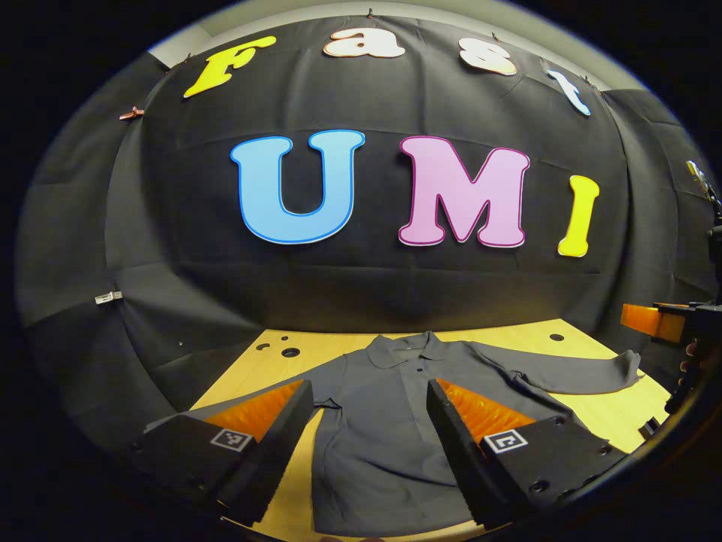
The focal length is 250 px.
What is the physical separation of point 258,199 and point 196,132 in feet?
1.141

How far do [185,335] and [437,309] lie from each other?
0.806 meters

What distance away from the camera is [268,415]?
9.9 cm

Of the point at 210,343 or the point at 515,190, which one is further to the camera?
the point at 210,343

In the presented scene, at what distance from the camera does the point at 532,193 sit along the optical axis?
494mm

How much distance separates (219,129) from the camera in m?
0.462

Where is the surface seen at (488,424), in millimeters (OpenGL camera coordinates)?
(61, -84, -82)

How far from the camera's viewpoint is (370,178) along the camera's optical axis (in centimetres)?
51.6

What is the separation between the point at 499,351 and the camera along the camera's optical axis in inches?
19.14

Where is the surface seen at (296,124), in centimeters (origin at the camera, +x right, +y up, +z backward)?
(-15.9, 40.0, -46.7)

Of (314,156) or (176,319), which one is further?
(176,319)

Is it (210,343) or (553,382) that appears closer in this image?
(553,382)

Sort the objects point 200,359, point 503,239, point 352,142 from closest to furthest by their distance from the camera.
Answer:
point 352,142 < point 503,239 < point 200,359

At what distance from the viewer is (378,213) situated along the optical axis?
1.793 ft

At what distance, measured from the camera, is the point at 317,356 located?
1.901 feet

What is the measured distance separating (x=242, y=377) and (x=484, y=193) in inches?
30.18

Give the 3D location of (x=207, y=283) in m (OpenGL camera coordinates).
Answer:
(-0.481, -0.040, -0.644)

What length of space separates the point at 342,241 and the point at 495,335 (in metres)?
0.538

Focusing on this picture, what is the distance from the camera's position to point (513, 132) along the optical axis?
1.426ft

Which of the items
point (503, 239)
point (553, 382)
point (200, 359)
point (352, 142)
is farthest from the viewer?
point (200, 359)

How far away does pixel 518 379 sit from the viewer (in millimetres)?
356

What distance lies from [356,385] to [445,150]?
62.5 cm

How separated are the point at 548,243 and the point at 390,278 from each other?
1.600ft
